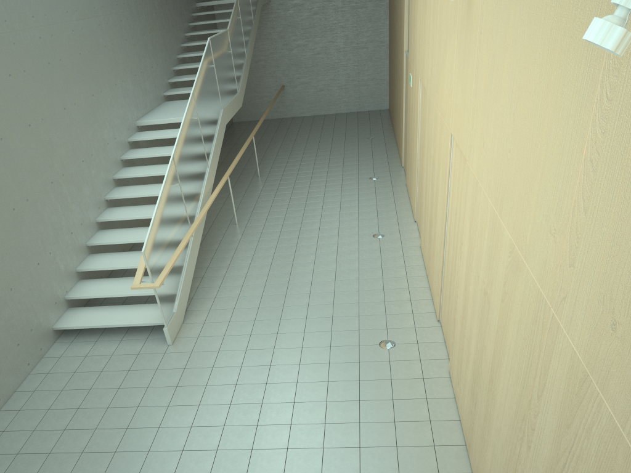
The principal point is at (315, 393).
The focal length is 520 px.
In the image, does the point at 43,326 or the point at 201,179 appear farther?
the point at 201,179

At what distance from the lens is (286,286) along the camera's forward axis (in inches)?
281

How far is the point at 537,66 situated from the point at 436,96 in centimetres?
367

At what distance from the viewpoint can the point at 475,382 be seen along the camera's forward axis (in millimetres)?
4038

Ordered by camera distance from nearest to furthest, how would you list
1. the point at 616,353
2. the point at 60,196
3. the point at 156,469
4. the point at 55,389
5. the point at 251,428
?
the point at 616,353 → the point at 156,469 → the point at 251,428 → the point at 55,389 → the point at 60,196

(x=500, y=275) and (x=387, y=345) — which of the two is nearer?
(x=500, y=275)

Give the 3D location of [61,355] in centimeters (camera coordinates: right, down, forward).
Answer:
(-303, -45, 626)

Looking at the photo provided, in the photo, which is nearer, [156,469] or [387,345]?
[156,469]

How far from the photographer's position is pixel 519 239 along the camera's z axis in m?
2.78

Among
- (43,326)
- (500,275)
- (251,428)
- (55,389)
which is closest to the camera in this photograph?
(500,275)

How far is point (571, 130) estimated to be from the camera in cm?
204

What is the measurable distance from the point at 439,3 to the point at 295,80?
11.3 metres

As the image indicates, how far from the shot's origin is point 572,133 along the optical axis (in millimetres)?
2028

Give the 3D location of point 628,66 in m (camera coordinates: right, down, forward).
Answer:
(0.95, -0.99, 1.59)

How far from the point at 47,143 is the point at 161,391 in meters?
3.66

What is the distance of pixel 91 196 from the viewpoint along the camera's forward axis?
7510 mm

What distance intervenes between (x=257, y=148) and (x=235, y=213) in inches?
204

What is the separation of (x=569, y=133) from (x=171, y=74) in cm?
1115

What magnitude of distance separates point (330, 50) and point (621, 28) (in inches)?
625

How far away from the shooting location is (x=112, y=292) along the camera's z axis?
22.1 feet

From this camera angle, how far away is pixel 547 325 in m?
2.38

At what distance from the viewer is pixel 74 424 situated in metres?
5.23

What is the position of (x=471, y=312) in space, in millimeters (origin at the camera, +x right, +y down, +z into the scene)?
(1223, -631, 4099)
